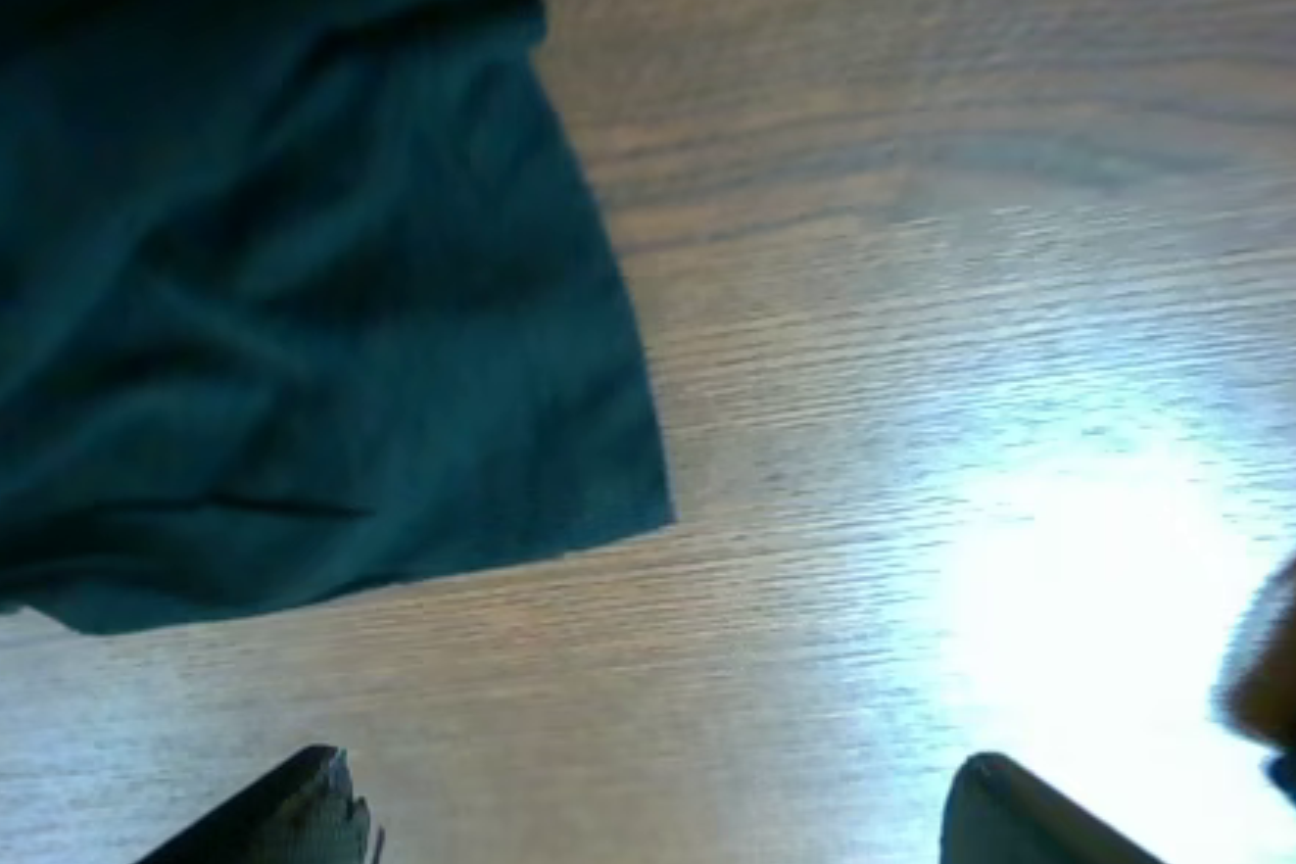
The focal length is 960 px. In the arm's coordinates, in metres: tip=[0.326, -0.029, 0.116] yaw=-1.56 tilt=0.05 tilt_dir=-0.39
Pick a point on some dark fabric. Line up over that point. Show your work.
Dark fabric: at (177, 339)
Spot straight below the gripper: (642, 400)
Gap right in the picture ≈ -0.099 m
Gap up in the picture ≈ 0.014 m
Picture right, in the arm's axes = (cos(yaw), sin(yaw)) = (cos(-1.56), sin(-1.56)) = (0.011, -1.000)
Picture up, in the arm's axes = (-sin(yaw), cos(yaw)) = (1.000, 0.011)
Move = gap right × picture right + gap up × picture up = -0.099 × (0.011, -1.000) + 0.014 × (1.000, 0.011) = (0.013, 0.099) m
New position = tip + move = (0.326, -0.029) + (0.013, 0.099) = (0.339, 0.070) m
Distance to move = √(0.013² + 0.099²) = 0.100 m
Already lined up (within 0.02 m)? 0.100 ≥ 0.02, so no
